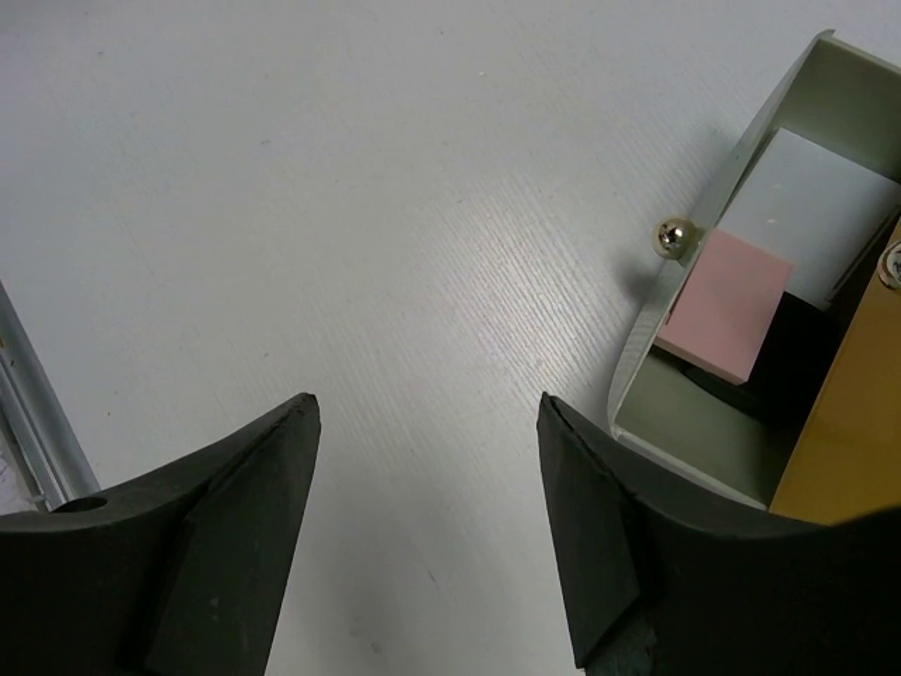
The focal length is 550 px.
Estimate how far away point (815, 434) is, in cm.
22.6
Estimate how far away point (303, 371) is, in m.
0.349
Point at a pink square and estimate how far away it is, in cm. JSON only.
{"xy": [718, 324], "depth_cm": 28.1}
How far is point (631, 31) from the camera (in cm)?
36.4
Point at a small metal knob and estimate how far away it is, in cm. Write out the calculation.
Pixel: (673, 235)
Opposite edges: (657, 253), (688, 221)
Apparent size = sqrt((688 - 657)**2 + (253 - 221)**2) = 45 px
Real size ~ 2.2 cm
Depth = focal length * real size / apparent size = 550 * 2.2 / 45 = 26.9 cm
